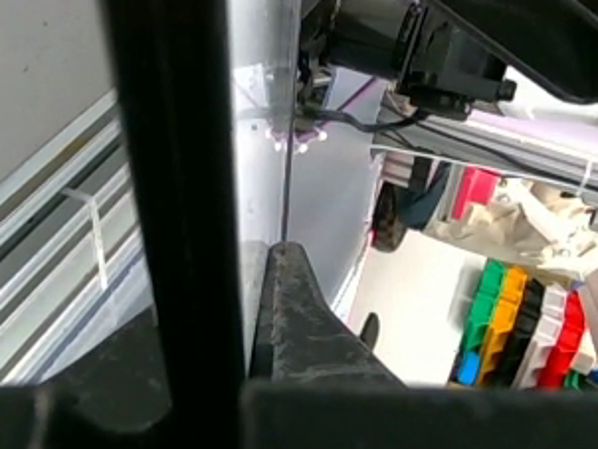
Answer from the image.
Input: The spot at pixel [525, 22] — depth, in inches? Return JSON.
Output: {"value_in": 6.2}
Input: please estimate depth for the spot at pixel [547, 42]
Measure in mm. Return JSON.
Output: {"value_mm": 162}
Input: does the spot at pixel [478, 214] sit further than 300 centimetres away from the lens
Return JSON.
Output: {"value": false}
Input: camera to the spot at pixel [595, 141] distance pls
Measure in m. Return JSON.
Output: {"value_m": 0.888}
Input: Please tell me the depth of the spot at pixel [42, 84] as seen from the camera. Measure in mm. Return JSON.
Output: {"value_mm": 286}
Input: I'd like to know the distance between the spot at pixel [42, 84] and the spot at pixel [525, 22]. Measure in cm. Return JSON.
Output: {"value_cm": 19.2}
